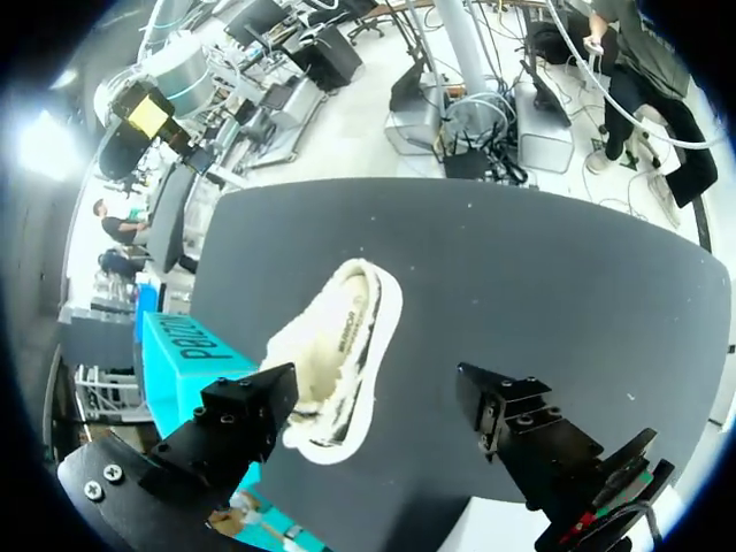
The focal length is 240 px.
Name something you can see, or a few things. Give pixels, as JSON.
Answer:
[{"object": "shoe", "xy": [339, 358]}]

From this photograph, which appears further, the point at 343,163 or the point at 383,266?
the point at 343,163

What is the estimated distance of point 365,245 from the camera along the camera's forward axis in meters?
0.312

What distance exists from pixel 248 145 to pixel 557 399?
296.3 centimetres

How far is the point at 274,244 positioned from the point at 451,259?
30.1 centimetres

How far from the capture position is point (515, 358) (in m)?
0.209

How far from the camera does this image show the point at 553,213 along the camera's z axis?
0.210m

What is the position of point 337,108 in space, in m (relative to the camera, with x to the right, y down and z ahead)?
(-0.290, -1.348, 1.513)

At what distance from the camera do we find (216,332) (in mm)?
460

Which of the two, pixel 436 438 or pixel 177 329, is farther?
pixel 177 329

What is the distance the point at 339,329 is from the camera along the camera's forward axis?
0.909ft

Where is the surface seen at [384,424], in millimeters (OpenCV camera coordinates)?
(12, 172, 260)

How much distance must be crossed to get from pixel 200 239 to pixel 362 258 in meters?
2.827

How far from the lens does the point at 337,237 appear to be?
0.335 meters

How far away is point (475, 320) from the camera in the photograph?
0.775 ft

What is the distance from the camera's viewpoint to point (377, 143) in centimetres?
126.0

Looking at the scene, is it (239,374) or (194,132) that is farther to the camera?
(194,132)

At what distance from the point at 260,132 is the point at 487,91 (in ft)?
6.300
